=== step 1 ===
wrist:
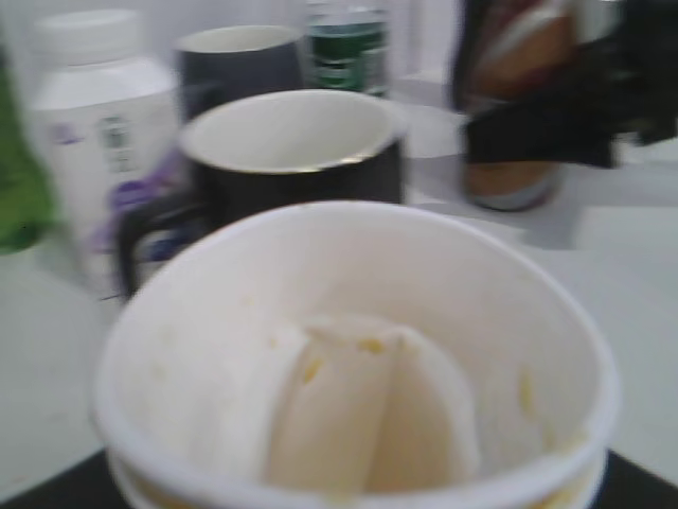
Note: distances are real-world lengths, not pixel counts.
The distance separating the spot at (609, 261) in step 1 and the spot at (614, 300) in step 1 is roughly 0.029 m.
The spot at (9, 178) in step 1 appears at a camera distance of 0.278 m.
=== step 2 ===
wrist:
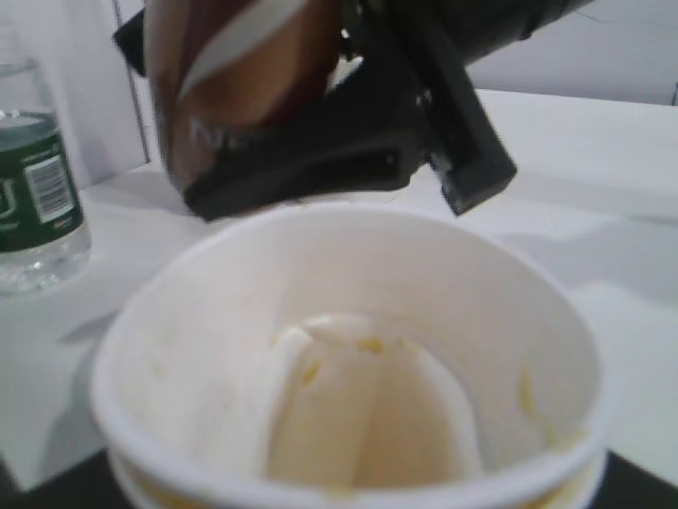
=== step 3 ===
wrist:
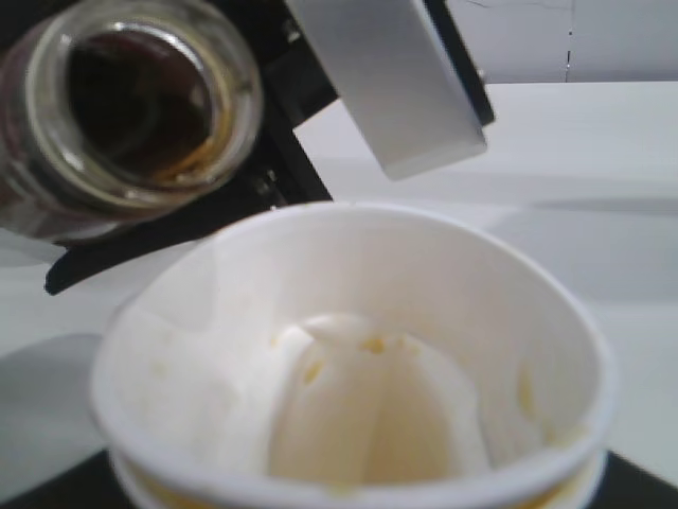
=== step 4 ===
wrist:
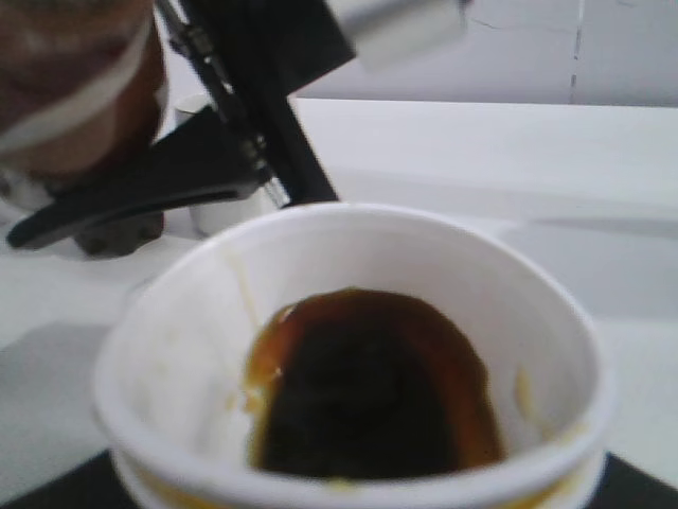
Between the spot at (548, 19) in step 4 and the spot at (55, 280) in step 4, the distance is 0.533 m.
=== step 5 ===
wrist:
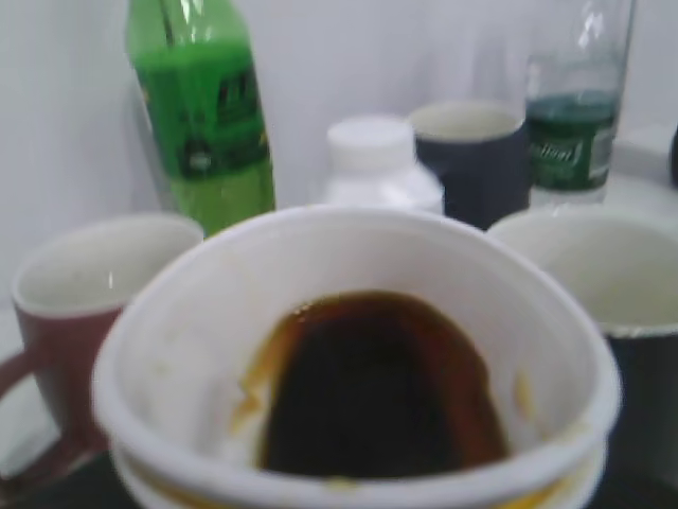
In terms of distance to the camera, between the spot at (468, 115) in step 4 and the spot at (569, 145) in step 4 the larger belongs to the spot at (468, 115) in step 4.
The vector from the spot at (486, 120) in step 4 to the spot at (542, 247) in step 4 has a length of 0.260 m.
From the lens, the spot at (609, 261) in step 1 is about 0.245 m away.
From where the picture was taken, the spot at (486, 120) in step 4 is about 0.555 m away.
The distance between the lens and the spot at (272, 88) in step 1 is 0.323 m.
